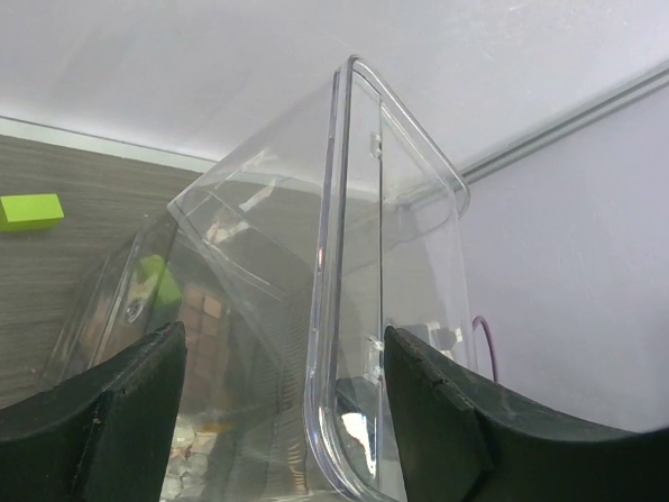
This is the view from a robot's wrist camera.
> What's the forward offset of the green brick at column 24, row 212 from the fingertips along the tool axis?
About 23 cm along the axis.
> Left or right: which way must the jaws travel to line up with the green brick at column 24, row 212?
It's left for the green brick at column 24, row 212.
